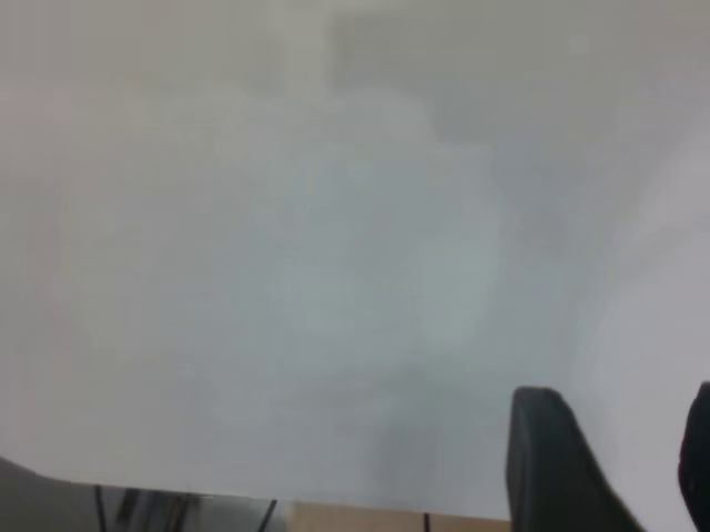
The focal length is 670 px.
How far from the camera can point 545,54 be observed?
23.9 centimetres

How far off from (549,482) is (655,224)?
0.215 metres

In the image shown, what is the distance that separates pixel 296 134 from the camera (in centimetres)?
25.8

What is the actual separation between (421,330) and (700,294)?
0.122 m

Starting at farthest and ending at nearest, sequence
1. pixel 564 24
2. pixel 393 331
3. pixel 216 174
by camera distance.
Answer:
pixel 393 331 > pixel 216 174 > pixel 564 24

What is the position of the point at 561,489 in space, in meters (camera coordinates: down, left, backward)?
(0.029, -0.029, -0.091)

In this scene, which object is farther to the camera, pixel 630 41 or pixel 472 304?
pixel 472 304

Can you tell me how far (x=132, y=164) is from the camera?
10.49 inches

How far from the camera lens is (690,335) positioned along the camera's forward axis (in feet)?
1.017

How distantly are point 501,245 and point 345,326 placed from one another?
80 mm

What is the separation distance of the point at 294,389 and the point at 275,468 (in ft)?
0.188

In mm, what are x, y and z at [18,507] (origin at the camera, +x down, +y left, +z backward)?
(133, 186, -383)

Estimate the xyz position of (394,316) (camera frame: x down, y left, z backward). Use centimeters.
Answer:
(2.0, -2.1, -30.6)

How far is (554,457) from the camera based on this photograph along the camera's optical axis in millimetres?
99

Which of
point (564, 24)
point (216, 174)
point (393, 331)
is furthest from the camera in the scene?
point (393, 331)

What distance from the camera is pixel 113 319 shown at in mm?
310

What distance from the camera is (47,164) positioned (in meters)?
0.267

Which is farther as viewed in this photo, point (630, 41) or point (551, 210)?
point (551, 210)

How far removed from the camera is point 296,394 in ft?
1.094

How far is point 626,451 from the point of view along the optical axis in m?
0.351

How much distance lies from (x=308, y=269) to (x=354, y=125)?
69 mm

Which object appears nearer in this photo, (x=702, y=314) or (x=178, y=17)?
(x=178, y=17)

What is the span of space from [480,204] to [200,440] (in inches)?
7.51
